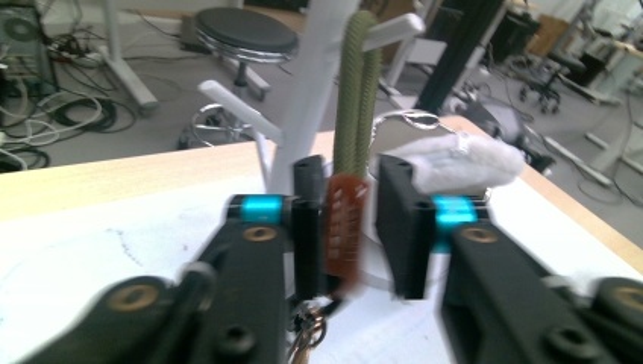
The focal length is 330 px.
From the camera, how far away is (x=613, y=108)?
3350 millimetres

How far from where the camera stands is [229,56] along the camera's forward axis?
2.975 feet

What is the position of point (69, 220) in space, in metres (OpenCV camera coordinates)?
(-0.195, 0.030, 0.251)

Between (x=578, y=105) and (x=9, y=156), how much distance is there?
4224 mm

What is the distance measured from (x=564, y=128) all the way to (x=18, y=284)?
3.264 meters

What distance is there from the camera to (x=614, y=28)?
10.437 feet

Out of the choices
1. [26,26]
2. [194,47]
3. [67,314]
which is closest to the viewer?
[67,314]

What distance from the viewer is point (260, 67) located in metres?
1.881

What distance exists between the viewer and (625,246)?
18.42 inches

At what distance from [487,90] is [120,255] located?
3039 mm

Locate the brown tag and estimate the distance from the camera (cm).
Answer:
(341, 228), 9.7 cm

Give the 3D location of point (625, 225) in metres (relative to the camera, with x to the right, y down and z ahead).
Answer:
(1.692, 0.240, 1.820)

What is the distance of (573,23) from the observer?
10.341 ft

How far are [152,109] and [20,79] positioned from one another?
0.428m

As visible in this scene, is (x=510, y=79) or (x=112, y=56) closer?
(x=112, y=56)

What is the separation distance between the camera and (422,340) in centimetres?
26.5

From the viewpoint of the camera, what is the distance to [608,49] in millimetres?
3236

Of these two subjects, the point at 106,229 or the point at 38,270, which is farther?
the point at 106,229
